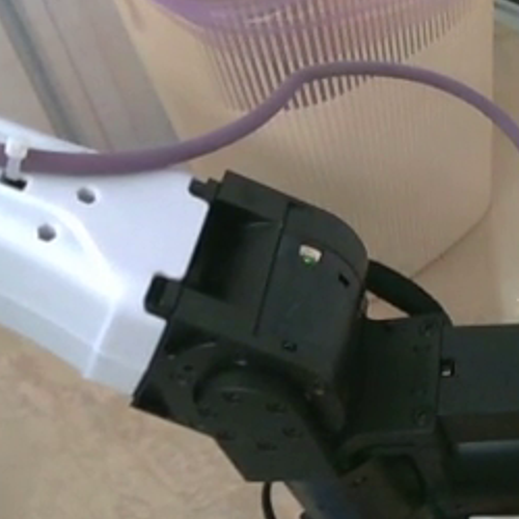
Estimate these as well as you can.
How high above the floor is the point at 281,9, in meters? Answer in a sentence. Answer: It's 0.267 meters up.
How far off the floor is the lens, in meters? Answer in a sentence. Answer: It's 0.472 meters up.
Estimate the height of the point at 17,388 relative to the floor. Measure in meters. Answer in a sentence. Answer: Its height is 0.000 meters.
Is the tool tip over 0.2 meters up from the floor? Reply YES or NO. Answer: YES
